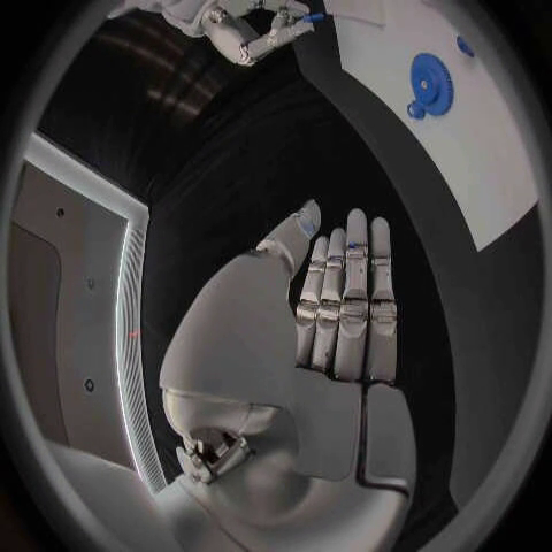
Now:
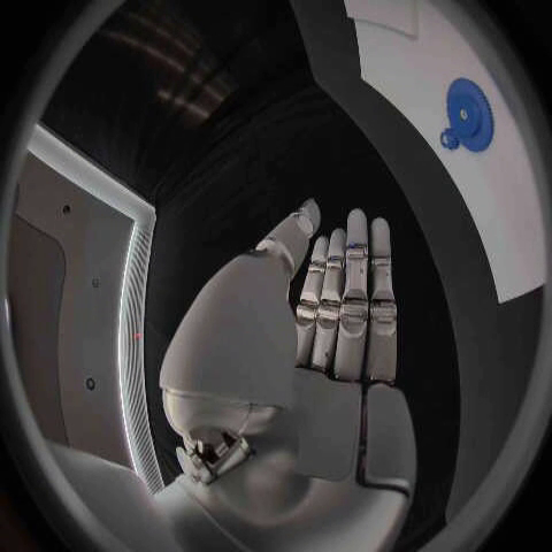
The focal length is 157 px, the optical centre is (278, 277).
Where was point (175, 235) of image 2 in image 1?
[169, 232]
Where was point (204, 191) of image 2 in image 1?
[196, 187]
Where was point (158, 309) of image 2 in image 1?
[154, 307]
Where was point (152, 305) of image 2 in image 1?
[148, 303]
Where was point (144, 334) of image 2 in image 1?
[141, 333]
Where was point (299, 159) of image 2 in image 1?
[289, 150]
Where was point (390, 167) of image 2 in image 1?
[373, 150]
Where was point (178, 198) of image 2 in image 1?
[171, 196]
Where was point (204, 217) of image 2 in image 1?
[197, 213]
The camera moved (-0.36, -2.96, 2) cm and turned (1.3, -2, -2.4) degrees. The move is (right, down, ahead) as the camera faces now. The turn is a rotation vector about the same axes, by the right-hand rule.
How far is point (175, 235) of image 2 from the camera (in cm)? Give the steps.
In image 1: (169, 232)
Lens distortion: too large to triangulate
Depth by eye ≈ 105.9 cm
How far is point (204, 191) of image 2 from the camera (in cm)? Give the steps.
In image 1: (196, 187)
Lens distortion: too large to triangulate
Depth by eye ≈ 98.5 cm
